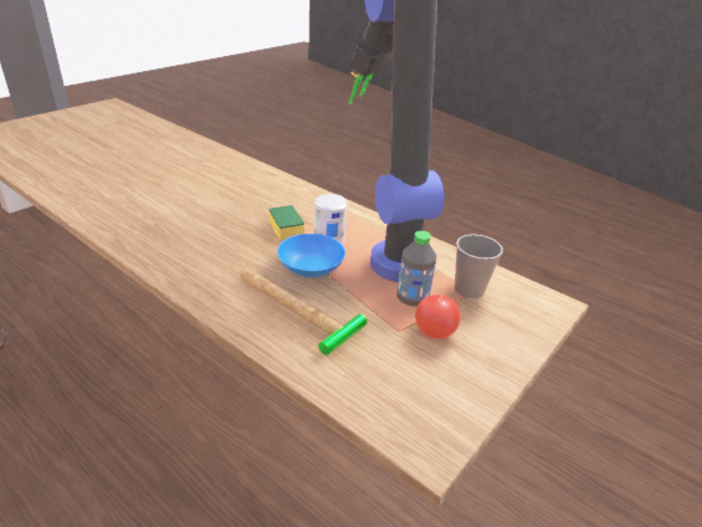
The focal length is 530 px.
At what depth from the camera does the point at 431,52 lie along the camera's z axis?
96.1 centimetres

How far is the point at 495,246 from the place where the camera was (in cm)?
109.4

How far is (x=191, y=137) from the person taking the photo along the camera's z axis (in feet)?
5.751

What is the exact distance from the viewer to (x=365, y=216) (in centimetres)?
137.4

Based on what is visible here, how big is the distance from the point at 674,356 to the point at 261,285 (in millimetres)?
1980

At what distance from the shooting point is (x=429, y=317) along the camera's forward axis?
958 millimetres

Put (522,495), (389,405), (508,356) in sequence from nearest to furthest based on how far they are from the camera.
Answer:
(389,405) → (508,356) → (522,495)

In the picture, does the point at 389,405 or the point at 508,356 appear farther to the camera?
the point at 508,356

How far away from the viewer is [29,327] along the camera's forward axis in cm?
214.6

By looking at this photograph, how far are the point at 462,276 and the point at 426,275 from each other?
0.095 meters

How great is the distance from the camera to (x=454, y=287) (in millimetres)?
1135

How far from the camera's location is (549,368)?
2149 millimetres

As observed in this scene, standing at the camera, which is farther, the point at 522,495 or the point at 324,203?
the point at 522,495

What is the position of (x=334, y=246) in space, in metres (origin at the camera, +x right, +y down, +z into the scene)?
(-0.036, -0.038, 1.183)

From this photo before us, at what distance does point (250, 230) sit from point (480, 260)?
0.560 meters

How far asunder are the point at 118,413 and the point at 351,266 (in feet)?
3.802

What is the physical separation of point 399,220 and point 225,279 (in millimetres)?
386

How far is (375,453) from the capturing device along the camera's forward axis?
2.595ft

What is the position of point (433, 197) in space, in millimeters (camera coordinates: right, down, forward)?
(163, -133, 1055)

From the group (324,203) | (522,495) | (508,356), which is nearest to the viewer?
(508,356)

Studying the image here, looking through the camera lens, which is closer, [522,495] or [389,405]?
[389,405]

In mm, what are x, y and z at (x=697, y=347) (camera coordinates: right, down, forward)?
(1497, 362, 2317)

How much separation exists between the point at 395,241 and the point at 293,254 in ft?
0.765
